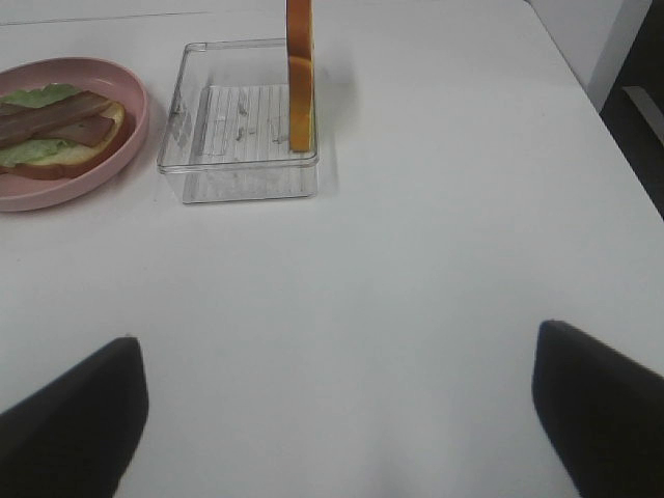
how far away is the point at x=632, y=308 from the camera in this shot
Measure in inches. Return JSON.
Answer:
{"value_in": 14.8}
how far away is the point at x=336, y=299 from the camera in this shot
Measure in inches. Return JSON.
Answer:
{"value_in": 15.3}
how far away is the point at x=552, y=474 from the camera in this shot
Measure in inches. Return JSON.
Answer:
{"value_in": 12.0}
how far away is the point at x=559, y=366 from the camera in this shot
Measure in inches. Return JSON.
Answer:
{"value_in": 4.3}
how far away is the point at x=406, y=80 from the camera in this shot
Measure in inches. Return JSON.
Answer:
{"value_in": 22.3}
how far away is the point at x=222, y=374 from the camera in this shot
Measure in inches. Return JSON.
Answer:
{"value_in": 13.9}
